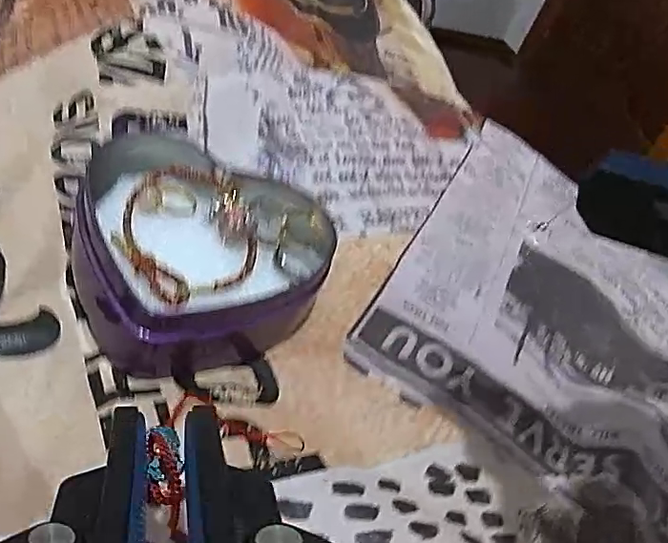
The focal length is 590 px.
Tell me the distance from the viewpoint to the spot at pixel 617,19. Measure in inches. 69.4
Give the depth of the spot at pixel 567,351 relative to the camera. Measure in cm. 28.1
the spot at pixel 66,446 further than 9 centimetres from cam Yes
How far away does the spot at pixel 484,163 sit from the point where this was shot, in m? 0.377
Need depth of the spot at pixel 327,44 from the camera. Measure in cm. 61.3
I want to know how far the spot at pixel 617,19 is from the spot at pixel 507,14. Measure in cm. 51.0
